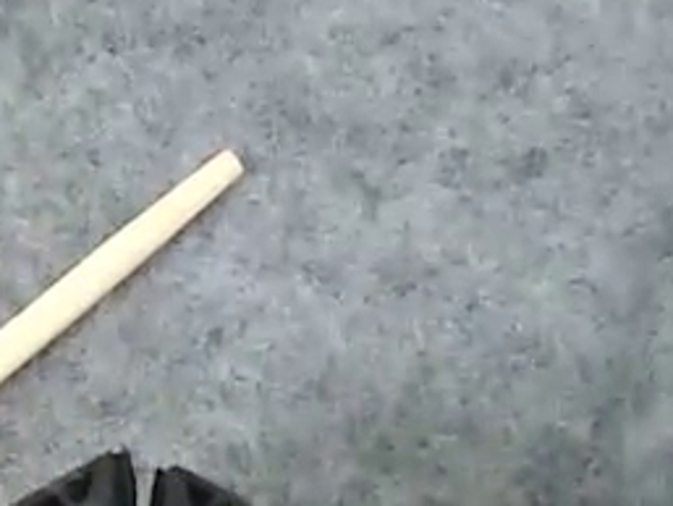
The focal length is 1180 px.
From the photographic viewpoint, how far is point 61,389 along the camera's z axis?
162 mm

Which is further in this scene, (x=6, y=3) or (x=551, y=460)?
(x=6, y=3)

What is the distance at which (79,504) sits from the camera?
11.9 cm

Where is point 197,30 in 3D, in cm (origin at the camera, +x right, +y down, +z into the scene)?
(-2.1, -3.4, 18.2)

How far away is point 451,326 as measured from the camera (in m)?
0.162

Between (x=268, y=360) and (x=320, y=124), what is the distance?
1.45 inches

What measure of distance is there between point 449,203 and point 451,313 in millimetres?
16

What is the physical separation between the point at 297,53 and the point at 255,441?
0.060 metres

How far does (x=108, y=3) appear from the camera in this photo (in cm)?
18.5

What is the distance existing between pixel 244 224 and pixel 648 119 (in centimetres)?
5.8

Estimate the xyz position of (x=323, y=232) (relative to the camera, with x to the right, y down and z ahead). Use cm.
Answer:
(-0.2, -0.3, 16.8)

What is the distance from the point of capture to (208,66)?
0.589ft

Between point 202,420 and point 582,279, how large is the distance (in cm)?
5.5

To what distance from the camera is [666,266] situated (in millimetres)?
164

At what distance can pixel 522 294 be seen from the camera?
0.163 meters

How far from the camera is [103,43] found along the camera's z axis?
0.182 meters

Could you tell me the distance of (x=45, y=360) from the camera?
16.3cm

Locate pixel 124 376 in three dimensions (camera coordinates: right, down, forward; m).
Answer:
(-0.029, 0.017, 0.162)

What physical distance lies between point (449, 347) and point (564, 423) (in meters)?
0.018
